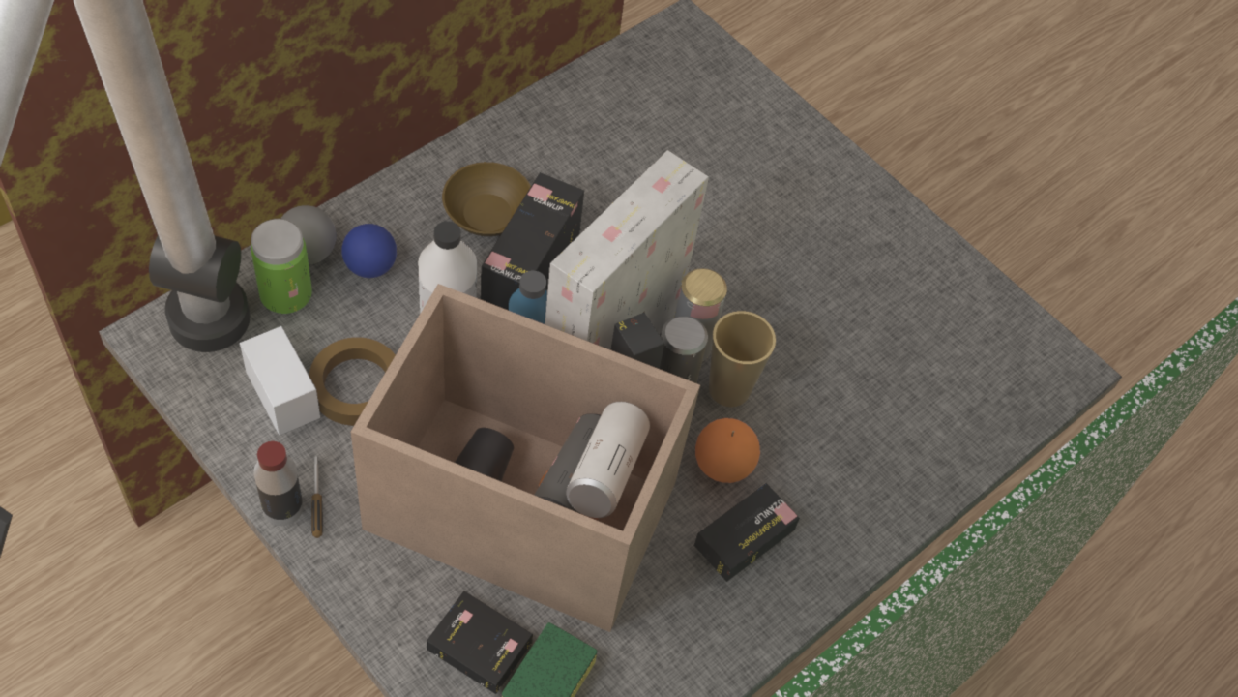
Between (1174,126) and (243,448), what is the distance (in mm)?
2195

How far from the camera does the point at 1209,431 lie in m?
2.75

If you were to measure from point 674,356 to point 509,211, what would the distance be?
0.36 meters

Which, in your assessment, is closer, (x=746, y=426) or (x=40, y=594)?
(x=746, y=426)

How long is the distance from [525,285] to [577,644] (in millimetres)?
401

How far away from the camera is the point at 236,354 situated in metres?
1.80

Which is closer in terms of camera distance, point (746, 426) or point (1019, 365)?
point (746, 426)

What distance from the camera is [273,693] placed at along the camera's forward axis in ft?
7.65

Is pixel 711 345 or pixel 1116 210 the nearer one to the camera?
pixel 711 345

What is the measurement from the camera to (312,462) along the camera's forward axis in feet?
5.70

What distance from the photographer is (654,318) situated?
71.52 inches

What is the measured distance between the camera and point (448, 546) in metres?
1.64

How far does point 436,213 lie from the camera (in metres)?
1.95

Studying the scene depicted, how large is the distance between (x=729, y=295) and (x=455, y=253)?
0.39 metres

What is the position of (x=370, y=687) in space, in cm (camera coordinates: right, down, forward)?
(-38.4, 52.4, 235.0)

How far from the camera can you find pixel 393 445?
150.9 cm

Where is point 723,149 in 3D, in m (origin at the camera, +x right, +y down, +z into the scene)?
(0.141, -0.268, 2.046)
